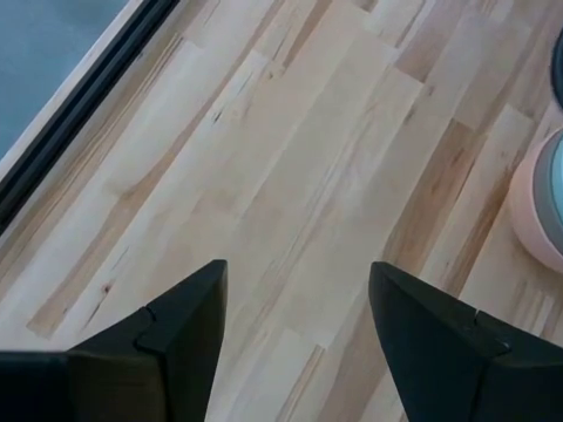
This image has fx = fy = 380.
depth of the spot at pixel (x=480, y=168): 16 in
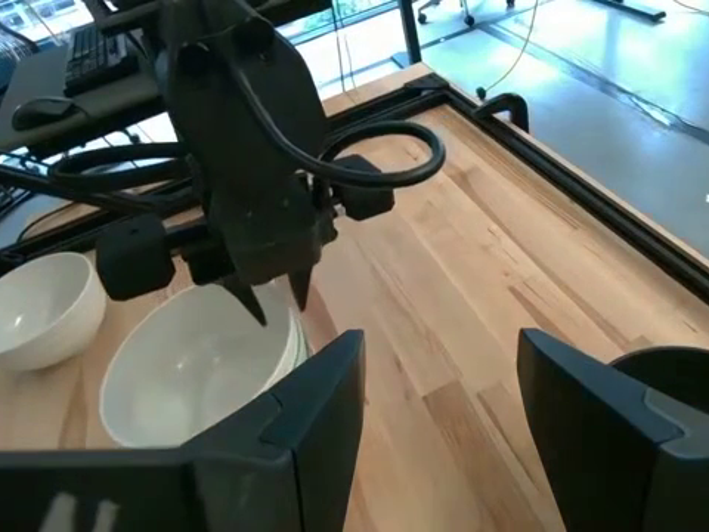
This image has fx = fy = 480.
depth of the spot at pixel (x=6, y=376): 24 in
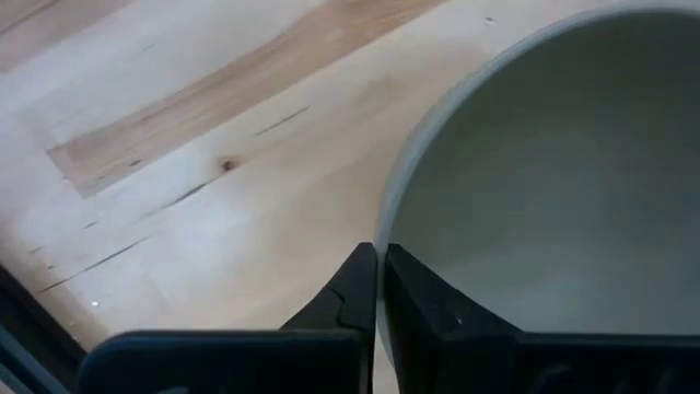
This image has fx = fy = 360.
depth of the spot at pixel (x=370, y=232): 7 in
